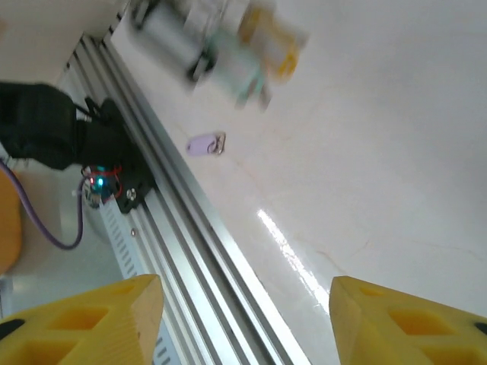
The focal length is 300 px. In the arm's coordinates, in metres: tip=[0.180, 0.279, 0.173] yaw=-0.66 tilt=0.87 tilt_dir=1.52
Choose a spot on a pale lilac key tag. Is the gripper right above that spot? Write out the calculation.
Pale lilac key tag: at (203, 144)
Spot straight below the gripper: (365, 264)
Gap right in the image ≈ -0.169 m
Gap up in the image ≈ 0.127 m
Image right, in the arm's axes = (cos(yaw), sin(yaw)) = (cos(-0.66), sin(-0.66)) = (0.790, -0.613)
Image up, in the arm's axes = (-sin(yaw), cos(yaw)) = (0.613, 0.790)
Move = gap right × image right + gap up × image up = -0.169 × (0.790, -0.613) + 0.127 × (0.613, 0.790) = (-0.056, 0.204) m
Target = tip + move = (0.180, 0.279) + (-0.056, 0.204) = (0.124, 0.483) m
Length of the move = √((-0.056)² + 0.204²) = 0.212 m
Lined up (within 0.02 m)? 0.212 ≥ 0.02, so no
